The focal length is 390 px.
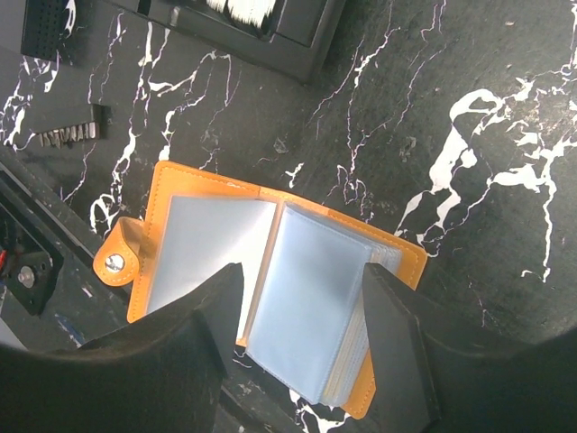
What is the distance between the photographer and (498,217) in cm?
17.4

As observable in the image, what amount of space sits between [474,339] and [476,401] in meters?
0.019

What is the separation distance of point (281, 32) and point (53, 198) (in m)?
0.263

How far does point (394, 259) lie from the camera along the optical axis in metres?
0.187

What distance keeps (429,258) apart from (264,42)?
129 mm

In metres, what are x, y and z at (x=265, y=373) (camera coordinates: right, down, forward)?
(-0.014, 0.100, 0.249)

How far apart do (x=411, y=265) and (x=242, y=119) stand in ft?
0.427

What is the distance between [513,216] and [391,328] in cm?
11.0

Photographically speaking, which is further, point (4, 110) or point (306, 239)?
point (4, 110)

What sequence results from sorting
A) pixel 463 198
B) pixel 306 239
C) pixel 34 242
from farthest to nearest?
pixel 34 242
pixel 306 239
pixel 463 198

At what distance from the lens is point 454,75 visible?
0.177 m

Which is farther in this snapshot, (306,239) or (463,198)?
(306,239)

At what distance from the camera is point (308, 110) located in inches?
8.47

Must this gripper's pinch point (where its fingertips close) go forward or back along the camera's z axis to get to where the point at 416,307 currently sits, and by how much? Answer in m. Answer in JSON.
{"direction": "back", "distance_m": 0.055}

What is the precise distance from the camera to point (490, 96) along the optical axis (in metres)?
0.171

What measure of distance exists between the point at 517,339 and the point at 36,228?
0.380m

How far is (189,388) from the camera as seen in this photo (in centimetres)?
8.0

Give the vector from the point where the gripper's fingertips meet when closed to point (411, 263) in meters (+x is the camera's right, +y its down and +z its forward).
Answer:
(0.054, 0.002, 0.038)

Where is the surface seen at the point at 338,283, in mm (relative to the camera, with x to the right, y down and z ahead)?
(25, 33, 193)

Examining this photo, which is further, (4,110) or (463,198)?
(4,110)

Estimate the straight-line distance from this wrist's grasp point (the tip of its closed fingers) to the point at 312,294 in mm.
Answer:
58

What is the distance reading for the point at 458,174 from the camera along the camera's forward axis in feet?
0.594

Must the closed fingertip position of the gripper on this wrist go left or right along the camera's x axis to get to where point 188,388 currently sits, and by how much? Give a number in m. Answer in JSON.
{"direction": "left", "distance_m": 0.025}

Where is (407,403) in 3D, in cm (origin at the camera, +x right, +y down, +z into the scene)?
(2.6, 4.1, 8.4)

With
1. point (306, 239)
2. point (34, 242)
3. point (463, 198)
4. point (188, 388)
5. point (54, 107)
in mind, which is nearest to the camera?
point (188, 388)

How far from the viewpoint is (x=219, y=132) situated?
0.246m

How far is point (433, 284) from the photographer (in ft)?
0.629
